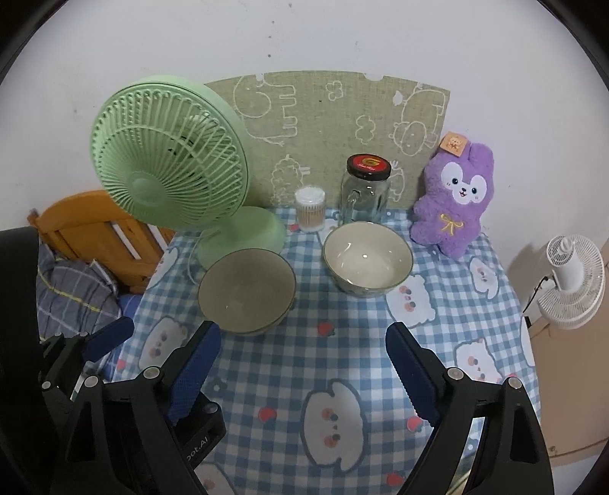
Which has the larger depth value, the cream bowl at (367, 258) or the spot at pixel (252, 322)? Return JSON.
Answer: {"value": "cream bowl at (367, 258)"}
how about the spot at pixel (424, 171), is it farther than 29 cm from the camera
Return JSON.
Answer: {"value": true}
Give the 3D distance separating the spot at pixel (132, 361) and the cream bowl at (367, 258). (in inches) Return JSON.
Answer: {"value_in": 16.4}
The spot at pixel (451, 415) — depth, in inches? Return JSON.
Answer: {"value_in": 1.9}
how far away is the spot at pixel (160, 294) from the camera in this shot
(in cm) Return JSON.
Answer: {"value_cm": 36.0}
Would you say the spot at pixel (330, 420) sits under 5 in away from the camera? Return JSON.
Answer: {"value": false}
